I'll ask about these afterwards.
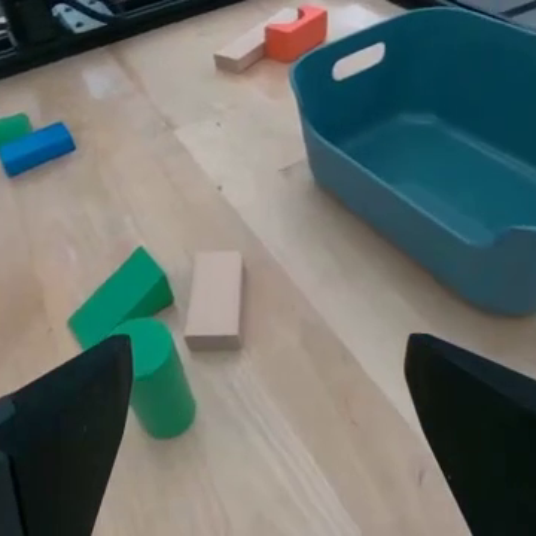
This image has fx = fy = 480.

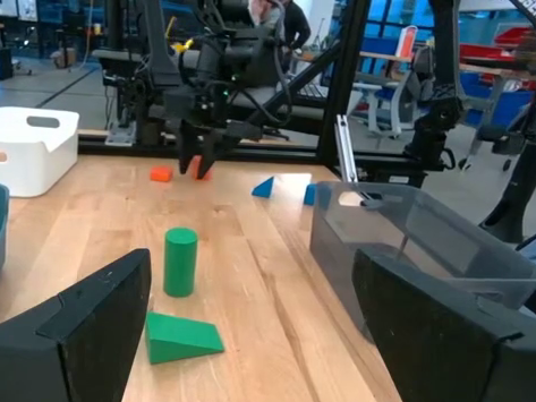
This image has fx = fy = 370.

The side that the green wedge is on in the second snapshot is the left.
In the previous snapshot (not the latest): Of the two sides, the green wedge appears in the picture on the left.
